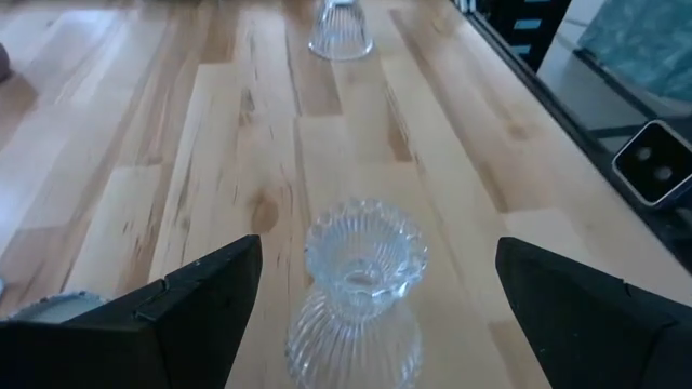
> please estimate depth for the surface at x=291, y=336
Report lengths in cm. Round it. Write numbers in words.
Eighteen centimetres.
> the depth at the surface at x=590, y=27 in cm? Round it. Write numbers in words.
Two hundred twenty-one centimetres.
> Is the surface at x=184, y=80 farther from the camera than the surface at x=109, y=187, or is it the other way around?
The surface at x=184, y=80.
> Work out whether the surface at x=20, y=266 or the surface at x=670, y=69 is the more distant one.
The surface at x=670, y=69.
> How far from the camera would you say the surface at x=174, y=141 is in cm? Round it. Write numbers in words.
Twenty-eight centimetres.
